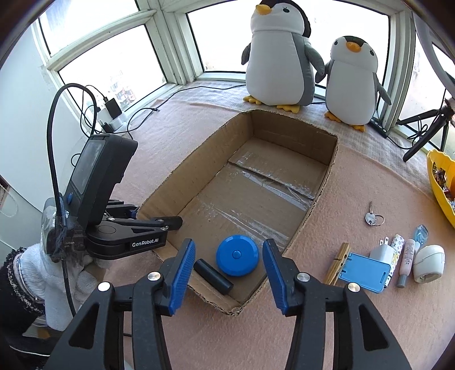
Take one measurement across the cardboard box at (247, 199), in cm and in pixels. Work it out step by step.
True size: about 18.0 cm
Edges: (190, 154), (294, 237)
Apparent size = sqrt((294 - 190)^2 + (237 - 154)^2) = 133 px
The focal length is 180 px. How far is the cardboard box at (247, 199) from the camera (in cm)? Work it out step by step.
Distance = focal length * true size / apparent size = 180 * 18.0 / 133 = 24.4 cm
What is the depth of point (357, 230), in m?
0.20
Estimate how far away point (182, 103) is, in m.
0.49
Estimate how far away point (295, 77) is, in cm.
30.1
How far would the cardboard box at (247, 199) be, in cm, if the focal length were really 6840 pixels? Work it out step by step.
Distance = focal length * true size / apparent size = 6840 * 18.0 / 133 = 925.7 cm
